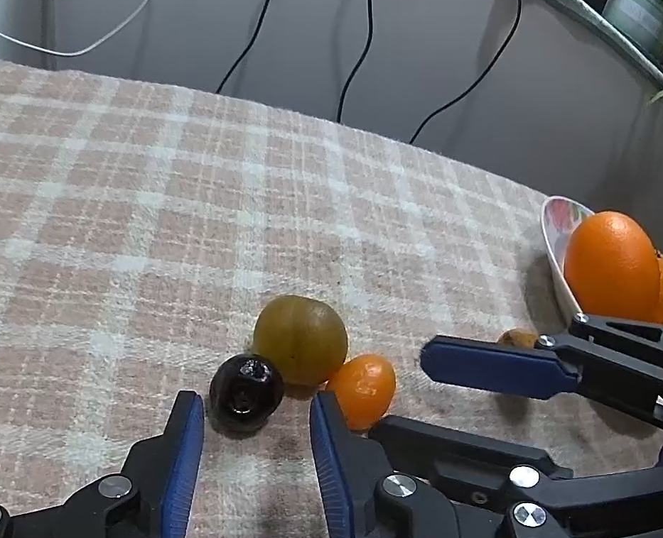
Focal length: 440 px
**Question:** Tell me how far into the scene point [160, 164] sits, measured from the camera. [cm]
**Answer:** Depth: 20.2 cm.

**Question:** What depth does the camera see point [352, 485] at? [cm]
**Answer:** Roughly 7.9 cm from the viewpoint.

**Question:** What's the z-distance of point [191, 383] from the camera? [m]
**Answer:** Approximately 0.138 m.

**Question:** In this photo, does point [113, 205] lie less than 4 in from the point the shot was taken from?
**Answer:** no

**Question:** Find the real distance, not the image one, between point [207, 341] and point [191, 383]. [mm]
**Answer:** Straight line: 18 mm.

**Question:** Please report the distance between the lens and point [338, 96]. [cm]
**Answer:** Roughly 47.8 cm from the viewpoint.

